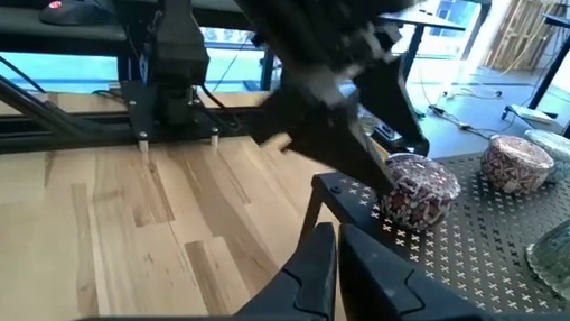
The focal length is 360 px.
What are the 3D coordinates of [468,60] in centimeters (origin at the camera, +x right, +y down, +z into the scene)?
(265.9, -144.8, 512.9)

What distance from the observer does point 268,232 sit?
44.2 cm

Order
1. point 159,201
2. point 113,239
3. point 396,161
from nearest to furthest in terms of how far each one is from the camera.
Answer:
1. point 396,161
2. point 113,239
3. point 159,201

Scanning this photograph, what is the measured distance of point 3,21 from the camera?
720mm

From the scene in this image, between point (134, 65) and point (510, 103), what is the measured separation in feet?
13.78

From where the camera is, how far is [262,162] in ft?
1.89

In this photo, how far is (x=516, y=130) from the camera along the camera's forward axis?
327.4 centimetres

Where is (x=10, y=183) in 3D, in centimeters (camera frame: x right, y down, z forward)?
(-32.1, 2.8, 44.3)

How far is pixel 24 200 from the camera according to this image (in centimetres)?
42.3

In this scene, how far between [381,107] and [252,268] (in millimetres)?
216

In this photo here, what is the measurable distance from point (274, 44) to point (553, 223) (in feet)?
0.95

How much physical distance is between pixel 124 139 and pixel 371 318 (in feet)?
1.79

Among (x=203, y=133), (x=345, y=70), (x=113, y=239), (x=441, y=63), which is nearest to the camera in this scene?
(x=345, y=70)

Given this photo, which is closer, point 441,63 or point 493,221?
point 493,221

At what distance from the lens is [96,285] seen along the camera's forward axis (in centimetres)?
34.5

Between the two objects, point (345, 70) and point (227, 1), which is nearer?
point (345, 70)

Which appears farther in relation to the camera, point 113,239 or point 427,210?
point 113,239

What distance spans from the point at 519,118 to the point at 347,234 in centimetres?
411.5

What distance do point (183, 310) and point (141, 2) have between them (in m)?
0.69

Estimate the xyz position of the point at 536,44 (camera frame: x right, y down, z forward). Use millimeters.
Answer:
(3705, -1706, 5136)

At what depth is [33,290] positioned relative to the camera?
0.33m

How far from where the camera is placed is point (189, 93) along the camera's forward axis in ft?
1.88

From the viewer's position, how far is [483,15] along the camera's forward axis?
4.80 meters
